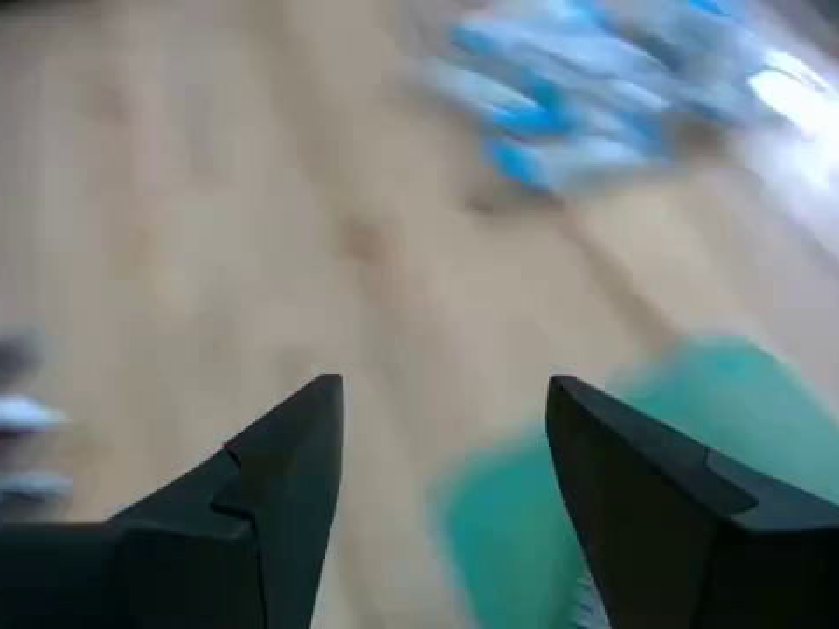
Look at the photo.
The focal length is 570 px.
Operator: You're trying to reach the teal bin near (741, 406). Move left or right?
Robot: right
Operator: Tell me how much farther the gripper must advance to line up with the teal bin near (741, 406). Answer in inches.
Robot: around 3.2 inches
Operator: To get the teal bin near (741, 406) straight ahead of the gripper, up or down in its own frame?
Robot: down
